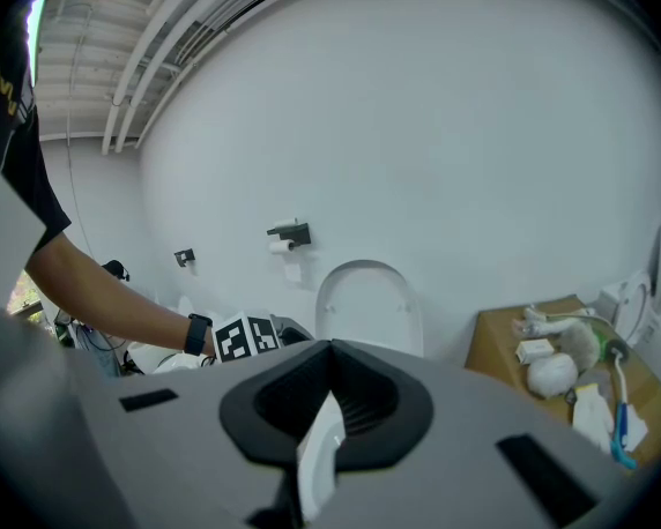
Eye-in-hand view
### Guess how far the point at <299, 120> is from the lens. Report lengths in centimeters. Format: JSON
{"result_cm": 60.9}

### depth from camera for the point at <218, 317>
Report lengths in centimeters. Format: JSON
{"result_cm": 103.3}

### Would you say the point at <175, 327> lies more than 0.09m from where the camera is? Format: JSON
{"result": true}

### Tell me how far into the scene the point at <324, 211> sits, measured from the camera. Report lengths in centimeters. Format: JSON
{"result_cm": 71.5}

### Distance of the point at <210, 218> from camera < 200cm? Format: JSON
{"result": true}

